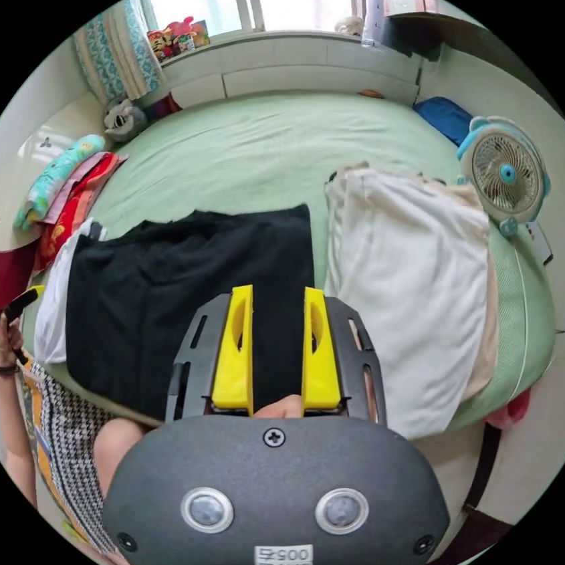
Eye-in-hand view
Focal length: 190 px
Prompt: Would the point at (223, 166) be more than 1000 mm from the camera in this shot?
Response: No.

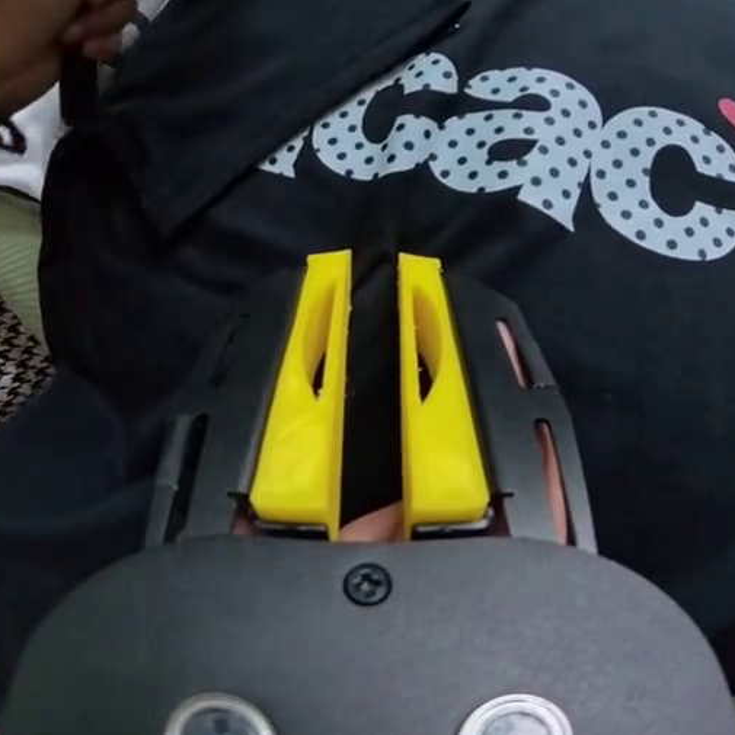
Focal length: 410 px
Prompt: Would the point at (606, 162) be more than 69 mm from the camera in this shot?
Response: Yes.

